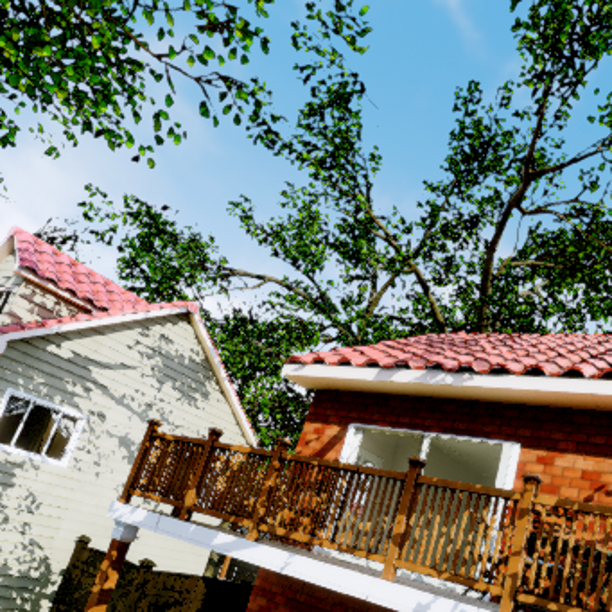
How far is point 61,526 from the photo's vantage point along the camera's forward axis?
1514 cm

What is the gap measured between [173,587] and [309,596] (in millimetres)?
6798

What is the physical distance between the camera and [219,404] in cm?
1894

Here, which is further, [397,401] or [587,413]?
[397,401]

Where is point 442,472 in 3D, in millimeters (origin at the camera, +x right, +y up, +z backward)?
(3136, -3857, -12443)

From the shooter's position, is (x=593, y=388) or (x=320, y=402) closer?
(x=593, y=388)

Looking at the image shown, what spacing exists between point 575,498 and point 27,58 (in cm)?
761

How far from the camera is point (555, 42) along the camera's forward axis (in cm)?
1279

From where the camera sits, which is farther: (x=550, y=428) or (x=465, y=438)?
(x=465, y=438)

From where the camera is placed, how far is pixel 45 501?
14.9 m

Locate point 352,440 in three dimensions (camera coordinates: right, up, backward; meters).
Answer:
(0.80, -2.26, -9.28)

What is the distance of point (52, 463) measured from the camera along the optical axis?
49.6 ft

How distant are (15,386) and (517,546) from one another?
13535 mm

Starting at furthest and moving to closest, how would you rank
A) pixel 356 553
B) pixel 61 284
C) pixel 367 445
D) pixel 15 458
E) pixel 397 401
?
pixel 61 284 → pixel 15 458 → pixel 367 445 → pixel 397 401 → pixel 356 553

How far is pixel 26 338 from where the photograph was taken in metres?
15.0

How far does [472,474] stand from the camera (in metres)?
13.6

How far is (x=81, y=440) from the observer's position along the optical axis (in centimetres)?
1570

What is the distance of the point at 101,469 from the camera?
1600cm

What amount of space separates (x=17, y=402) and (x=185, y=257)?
2303cm

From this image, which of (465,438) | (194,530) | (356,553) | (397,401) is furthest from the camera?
(397,401)

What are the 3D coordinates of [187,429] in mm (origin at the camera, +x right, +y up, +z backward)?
(-3511, -3922, -18022)

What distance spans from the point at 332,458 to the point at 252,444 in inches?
421

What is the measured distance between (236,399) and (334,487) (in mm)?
13924
